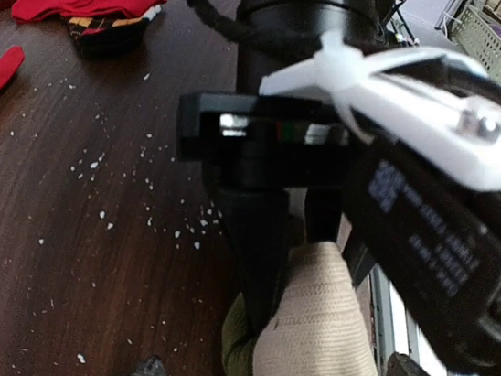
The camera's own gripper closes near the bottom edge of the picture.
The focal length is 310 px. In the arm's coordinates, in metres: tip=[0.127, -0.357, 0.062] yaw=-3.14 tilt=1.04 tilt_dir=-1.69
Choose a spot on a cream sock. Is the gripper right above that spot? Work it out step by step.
Cream sock: pixel (315, 375)
Going straight down, the gripper lands at: (271, 374)
Error right in the picture ≈ 0.015 m
Error up in the picture ≈ -0.001 m
Picture right, in the arm's axes = (cos(yaw), sin(yaw)) = (cos(-3.14), sin(-3.14)) = (-1.000, -0.002)
Picture up, in the arm's axes = (-sin(yaw), cos(yaw)) = (0.002, -1.000)
Move = error right · picture right + error up · picture up = 0.015 · (-1.000, -0.002) + (-0.001) · (0.002, -1.000) = (-0.015, 0.001) m
Target = tip + move = (0.127, -0.357) + (-0.015, 0.001) = (0.112, -0.356) m
Distance to move = √((-0.015)² + 0.001²) = 0.015 m
Lined up (within 0.02 m)? 0.015 < 0.02, so yes
